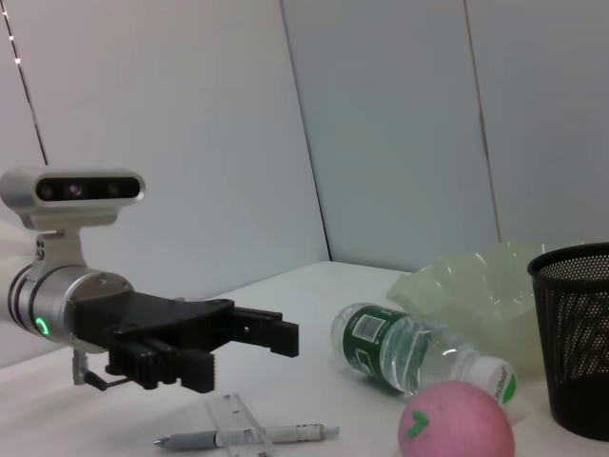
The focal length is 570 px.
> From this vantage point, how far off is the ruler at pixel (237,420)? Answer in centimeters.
46cm
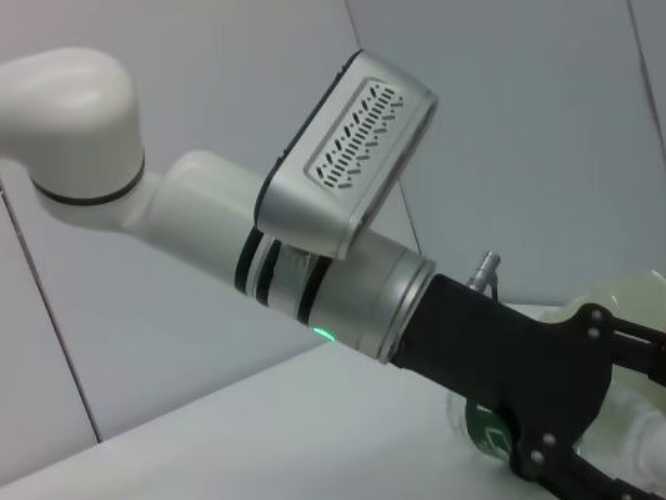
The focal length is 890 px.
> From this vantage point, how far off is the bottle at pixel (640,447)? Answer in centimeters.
42cm
